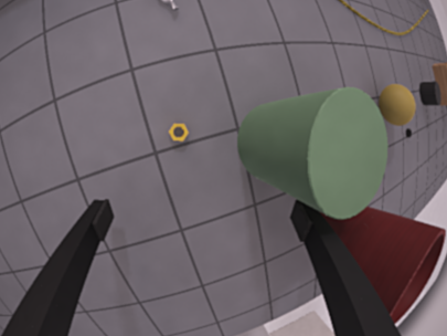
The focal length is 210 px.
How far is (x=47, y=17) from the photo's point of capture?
81 mm

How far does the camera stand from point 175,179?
126 millimetres

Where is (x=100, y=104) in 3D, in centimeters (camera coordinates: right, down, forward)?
(-7.1, -3.8, 10.6)

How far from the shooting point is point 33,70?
87 mm

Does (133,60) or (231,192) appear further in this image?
(231,192)

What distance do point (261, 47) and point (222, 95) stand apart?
4.6 centimetres

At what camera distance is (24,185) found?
0.096 meters

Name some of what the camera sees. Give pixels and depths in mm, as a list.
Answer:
- ball (396, 104): 138 mm
- nut (185, 132): 118 mm
- cap (425, 95): 188 mm
- cylinder (318, 148): 67 mm
- cup (392, 255): 79 mm

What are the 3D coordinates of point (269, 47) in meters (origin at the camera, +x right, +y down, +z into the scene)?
(0.034, -0.083, 0.128)

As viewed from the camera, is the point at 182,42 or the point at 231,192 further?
the point at 231,192

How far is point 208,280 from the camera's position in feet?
0.477

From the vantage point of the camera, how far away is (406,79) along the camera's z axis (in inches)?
7.19

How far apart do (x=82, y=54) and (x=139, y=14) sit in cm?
4.4

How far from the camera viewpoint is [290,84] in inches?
5.40

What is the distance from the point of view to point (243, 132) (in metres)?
0.124

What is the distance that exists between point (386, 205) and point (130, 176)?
10.36 inches

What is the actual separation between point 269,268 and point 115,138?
0.151 m
